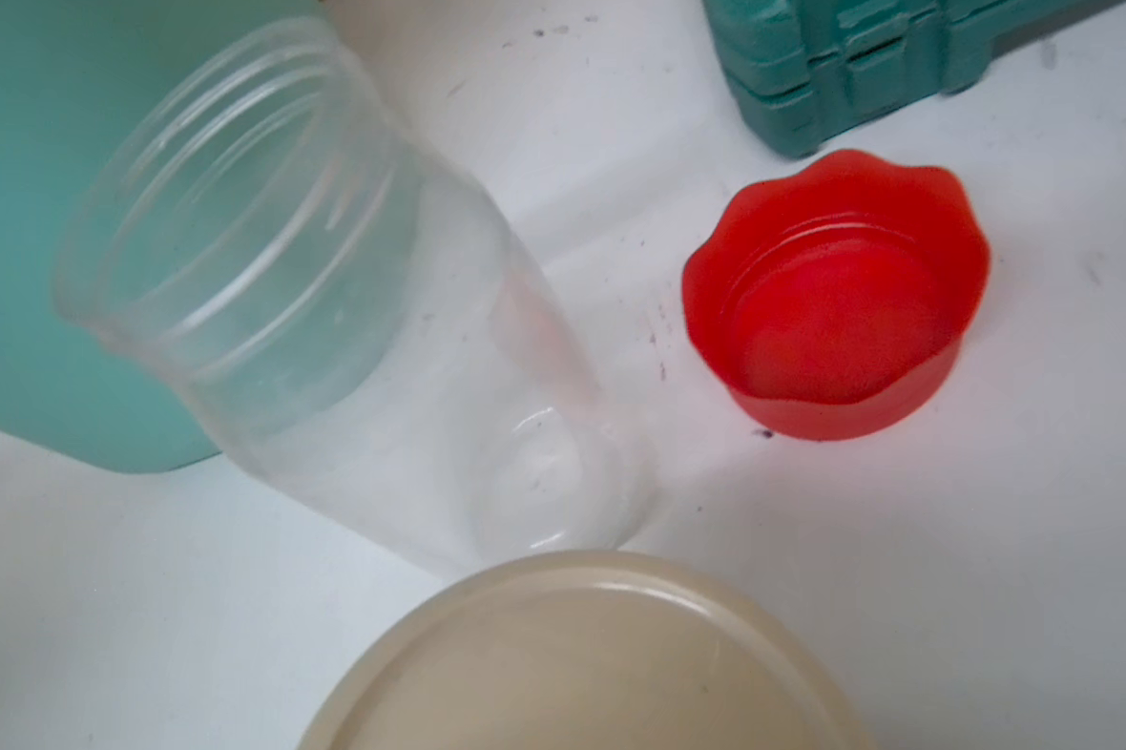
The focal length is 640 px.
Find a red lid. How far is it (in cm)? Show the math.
Position in the image: (838, 272)
Opposite edges: (793, 176), (891, 422)
Span in the image = sqrt((891 - 793)^2 + (422 - 176)^2) = 265 px
Real span: about 7.1 cm
Distance from the camera = focal length * real span / span in the image = 640 * 7.1 / 265 = 17.1 cm
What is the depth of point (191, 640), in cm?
25.9
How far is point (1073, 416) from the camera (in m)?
0.153
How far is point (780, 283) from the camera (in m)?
0.195
